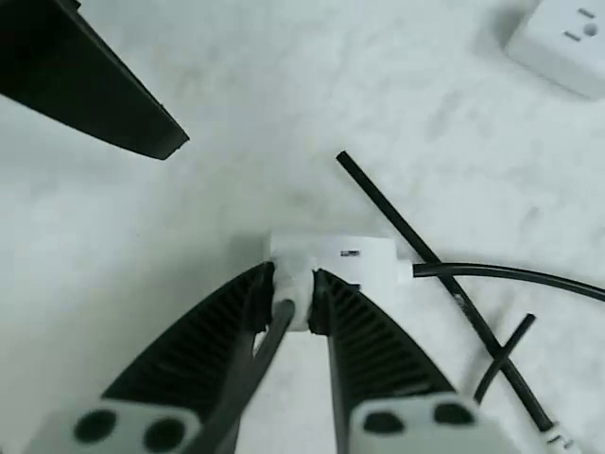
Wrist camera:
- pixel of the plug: [295, 305]
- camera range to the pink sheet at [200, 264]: Pink sheet not visible
